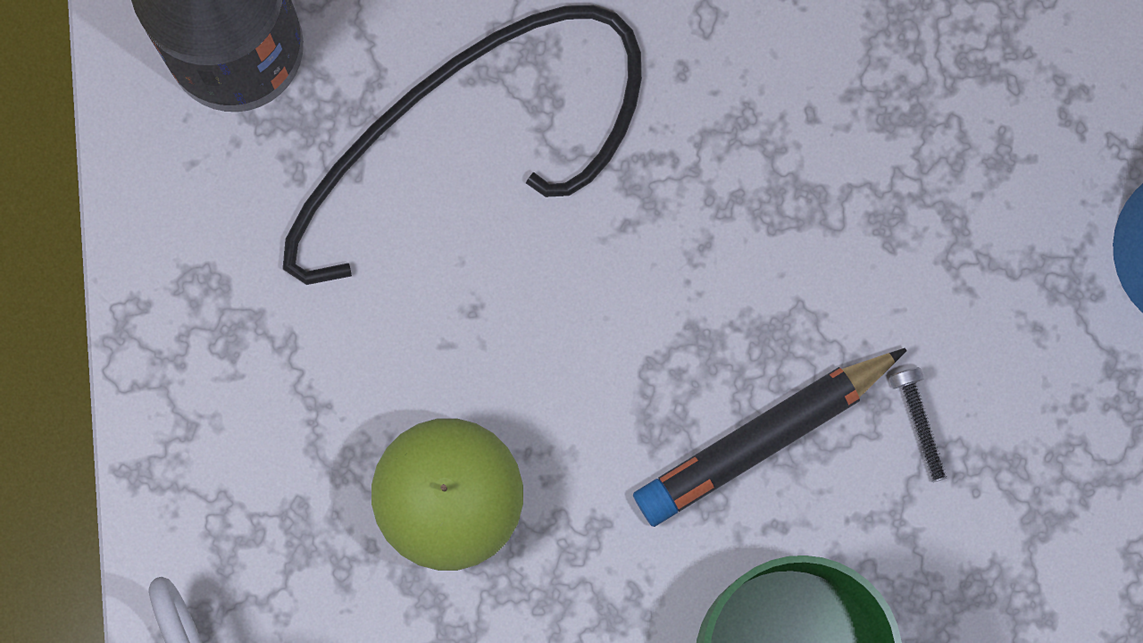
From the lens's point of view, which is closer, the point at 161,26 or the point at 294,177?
the point at 161,26

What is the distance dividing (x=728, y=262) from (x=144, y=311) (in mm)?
273

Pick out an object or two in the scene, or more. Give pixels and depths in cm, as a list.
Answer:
- bolt [919,418]: 130.5 cm

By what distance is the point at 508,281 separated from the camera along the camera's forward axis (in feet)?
4.344

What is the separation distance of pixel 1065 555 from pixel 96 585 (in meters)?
0.970

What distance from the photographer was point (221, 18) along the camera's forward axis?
120.7 centimetres

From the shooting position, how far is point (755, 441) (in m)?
1.295

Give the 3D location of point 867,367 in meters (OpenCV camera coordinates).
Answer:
(0.136, 0.021, 1.304)

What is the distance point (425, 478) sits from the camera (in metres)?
1.249

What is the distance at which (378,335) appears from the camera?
4.333ft

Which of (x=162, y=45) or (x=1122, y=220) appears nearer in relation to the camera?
(x=162, y=45)

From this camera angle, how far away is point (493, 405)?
1316mm

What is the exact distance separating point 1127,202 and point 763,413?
0.197 m

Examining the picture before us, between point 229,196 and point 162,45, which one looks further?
point 229,196

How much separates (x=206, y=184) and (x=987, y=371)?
1.228 feet

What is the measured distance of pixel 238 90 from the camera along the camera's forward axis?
1292mm

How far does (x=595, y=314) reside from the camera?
1.322m

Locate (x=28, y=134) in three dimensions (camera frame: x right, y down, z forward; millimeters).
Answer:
(-407, -140, 2129)
